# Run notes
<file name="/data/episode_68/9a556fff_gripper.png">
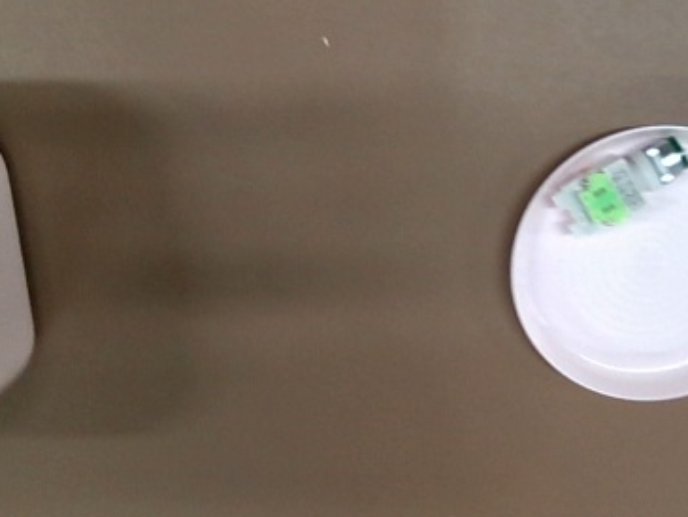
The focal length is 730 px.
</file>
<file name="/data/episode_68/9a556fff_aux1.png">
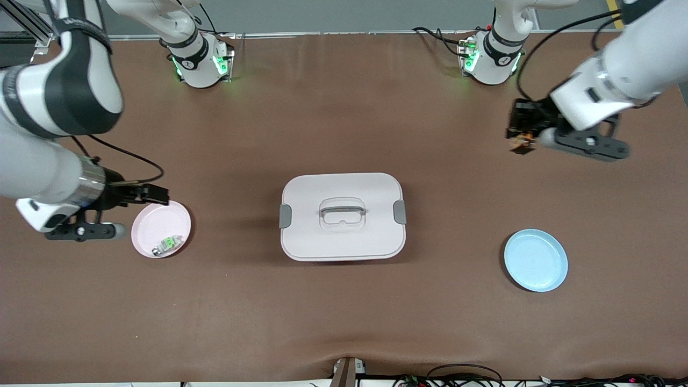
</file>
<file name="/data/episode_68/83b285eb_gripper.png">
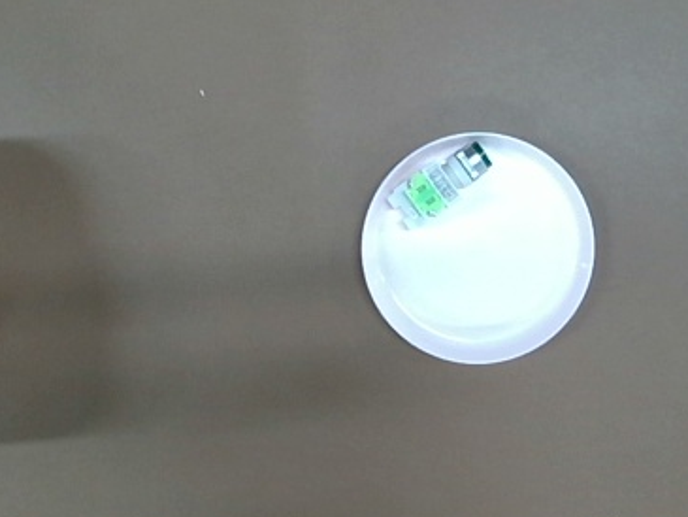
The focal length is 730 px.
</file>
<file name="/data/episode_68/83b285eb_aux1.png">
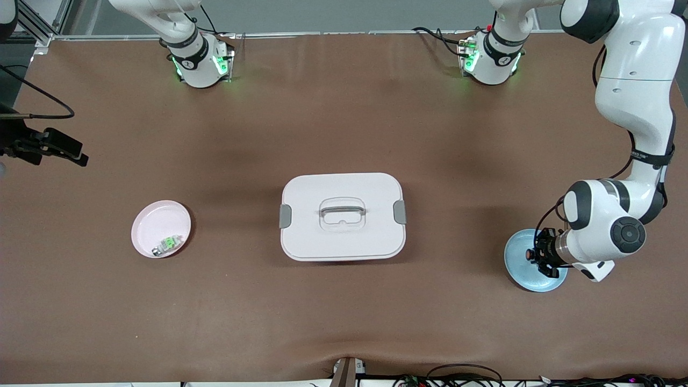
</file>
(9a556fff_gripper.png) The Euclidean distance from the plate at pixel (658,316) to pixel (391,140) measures 21.5 centimetres.
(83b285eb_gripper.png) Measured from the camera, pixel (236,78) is 59.9 centimetres away.
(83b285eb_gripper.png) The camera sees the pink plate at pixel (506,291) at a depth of 58.5 centimetres.
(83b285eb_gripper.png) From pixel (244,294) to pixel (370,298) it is 10.6 centimetres.
